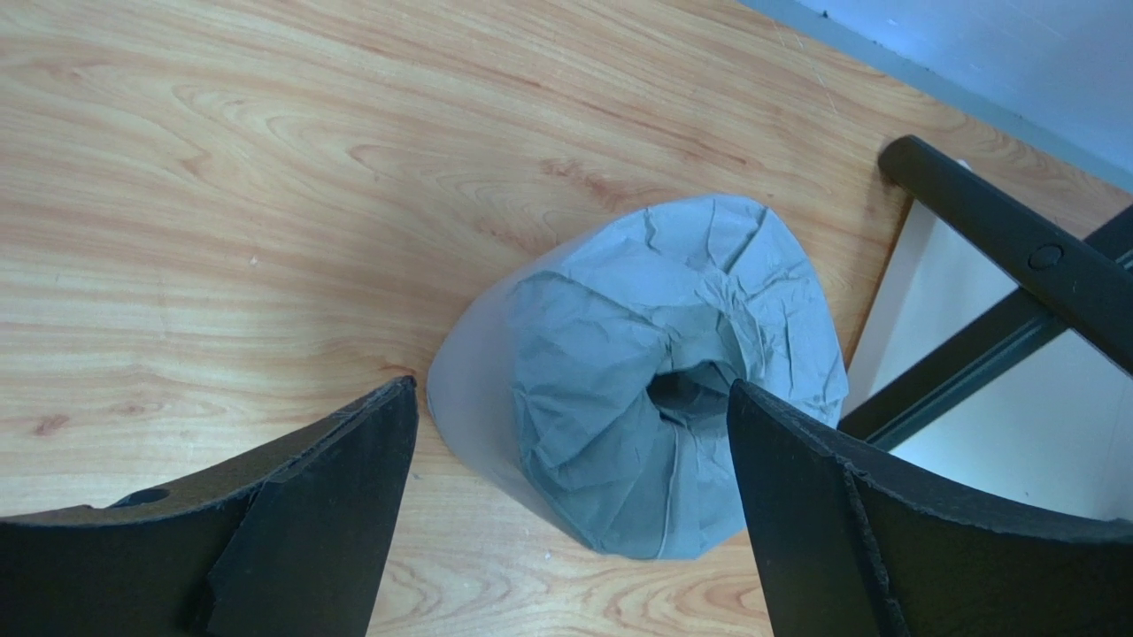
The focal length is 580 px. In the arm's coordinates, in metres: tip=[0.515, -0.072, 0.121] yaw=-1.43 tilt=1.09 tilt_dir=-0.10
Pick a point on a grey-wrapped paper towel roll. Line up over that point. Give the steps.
Grey-wrapped paper towel roll: at (596, 355)
Spot straight below the gripper: (571, 396)
Gap right in the picture: about 0.001 m
Gap up in the picture: about 0.010 m
Picture right, in the arm's axes = (cos(yaw), sin(yaw)) = (cos(-1.43), sin(-1.43)) = (0.140, -0.990)
Picture up, in the arm's axes = (-sin(yaw), cos(yaw)) = (0.990, 0.140)
Move = gap right * picture right + gap up * picture up = 0.001 * (0.140, -0.990) + 0.010 * (0.990, 0.140) = (0.010, 0.000) m
Target = tip + move = (0.515, -0.072) + (0.010, 0.000) = (0.525, -0.072) m
Length of the move = sqrt(0.010^2 + 0.000^2) = 0.010 m
Lined up already (within 0.02 m)? 0.010 < 0.02, so yes
